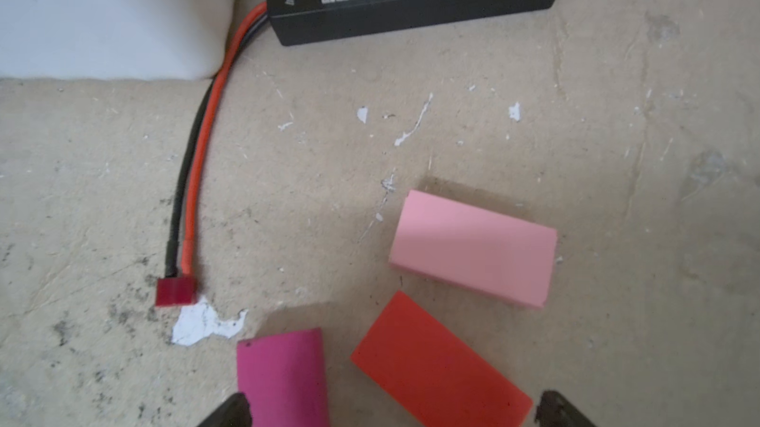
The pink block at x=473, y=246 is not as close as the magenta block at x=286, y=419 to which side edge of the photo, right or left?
left
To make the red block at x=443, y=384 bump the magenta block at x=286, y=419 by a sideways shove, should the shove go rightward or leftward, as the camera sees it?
leftward
